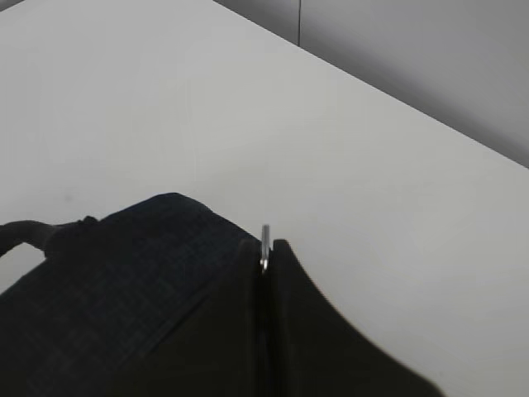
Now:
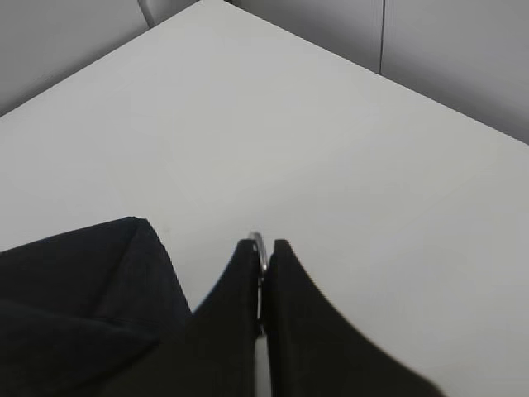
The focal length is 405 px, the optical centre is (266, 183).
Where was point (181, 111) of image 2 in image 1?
[106, 84]
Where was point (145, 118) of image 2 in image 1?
[66, 90]
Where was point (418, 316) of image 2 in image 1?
[337, 284]
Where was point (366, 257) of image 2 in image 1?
[291, 230]
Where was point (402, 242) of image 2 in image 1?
[325, 216]
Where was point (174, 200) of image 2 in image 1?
[97, 176]
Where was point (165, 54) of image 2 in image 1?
[90, 23]
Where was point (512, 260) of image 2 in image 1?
[422, 231]
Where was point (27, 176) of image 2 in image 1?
out of view
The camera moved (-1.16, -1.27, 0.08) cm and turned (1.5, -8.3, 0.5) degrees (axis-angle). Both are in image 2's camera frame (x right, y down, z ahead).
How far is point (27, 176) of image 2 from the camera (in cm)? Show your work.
In image 1: out of view, so can't triangulate
Depth ≈ 48.2 cm
